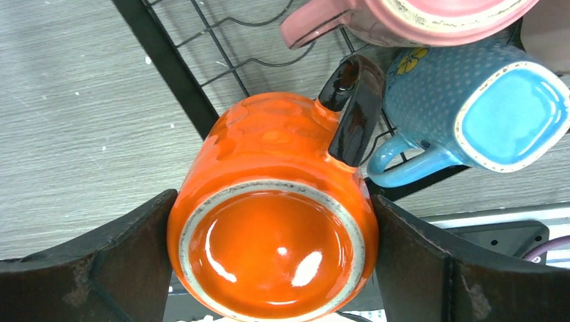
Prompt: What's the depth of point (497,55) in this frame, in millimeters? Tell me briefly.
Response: The camera sees point (497,55) at a depth of 153 mm.

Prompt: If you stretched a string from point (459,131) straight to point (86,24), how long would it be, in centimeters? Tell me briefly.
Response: The distance from point (459,131) to point (86,24) is 30.5 cm.

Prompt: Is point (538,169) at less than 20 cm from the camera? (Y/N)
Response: N

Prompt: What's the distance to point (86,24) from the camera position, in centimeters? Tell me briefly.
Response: The camera is separated from point (86,24) by 27.5 cm.

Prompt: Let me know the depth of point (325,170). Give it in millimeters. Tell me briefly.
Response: Seen from the camera, point (325,170) lies at a depth of 110 mm.

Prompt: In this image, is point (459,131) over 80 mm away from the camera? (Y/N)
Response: Y

